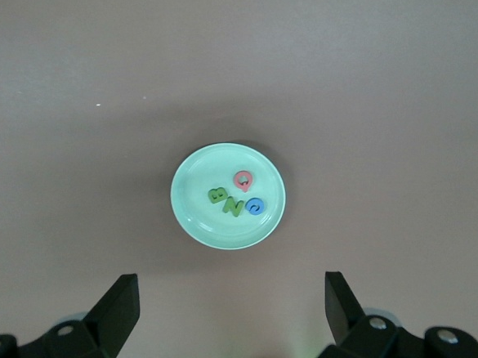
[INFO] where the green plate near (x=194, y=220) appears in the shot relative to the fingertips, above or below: above
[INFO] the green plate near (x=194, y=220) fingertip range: 42.8 centimetres
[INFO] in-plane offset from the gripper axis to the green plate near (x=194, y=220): left: 9.1 centimetres / down: 9.2 centimetres
